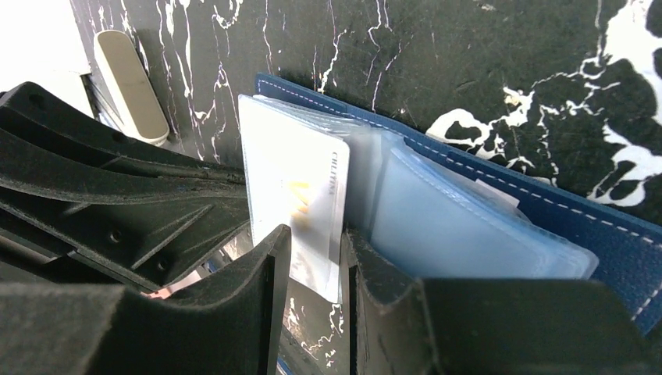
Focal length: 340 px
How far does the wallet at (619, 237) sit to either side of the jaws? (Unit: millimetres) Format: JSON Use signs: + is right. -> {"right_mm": 73}
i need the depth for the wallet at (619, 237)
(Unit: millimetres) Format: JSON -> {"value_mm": 77}
